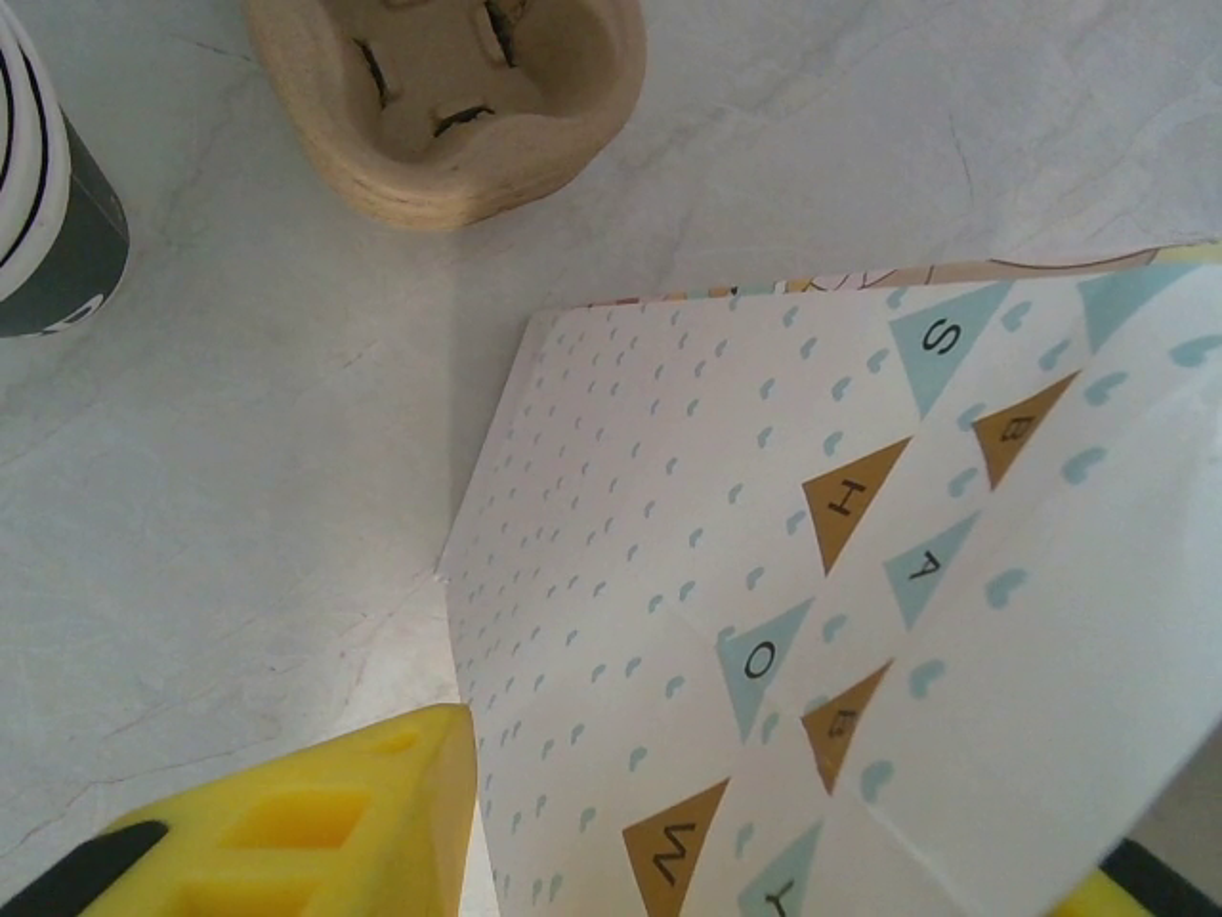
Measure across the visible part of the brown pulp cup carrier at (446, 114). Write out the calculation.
True span ≈ 9.6 cm
Edge pixels: (289, 114), (631, 114)
Span in pixels = 631 - 289 = 342 px
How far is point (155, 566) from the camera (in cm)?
26.2
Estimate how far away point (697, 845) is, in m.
0.081
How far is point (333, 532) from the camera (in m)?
0.280
